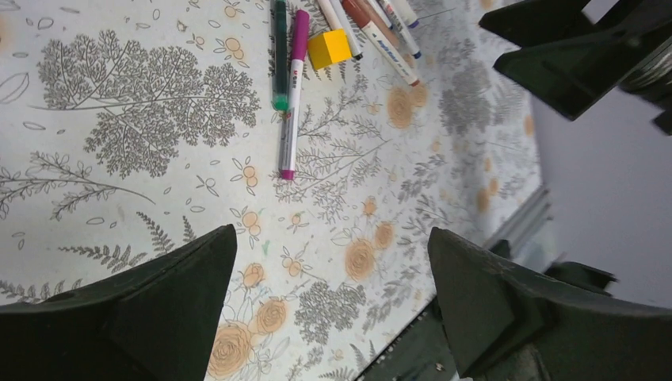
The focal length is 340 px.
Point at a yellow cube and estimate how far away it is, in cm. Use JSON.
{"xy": [327, 45], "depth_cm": 28.2}
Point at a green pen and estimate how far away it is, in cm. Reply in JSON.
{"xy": [280, 102], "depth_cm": 27.5}
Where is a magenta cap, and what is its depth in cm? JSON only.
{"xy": [302, 21], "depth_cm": 28.3}
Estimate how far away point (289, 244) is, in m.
0.290
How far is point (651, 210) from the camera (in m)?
0.579
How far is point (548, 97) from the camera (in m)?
0.277
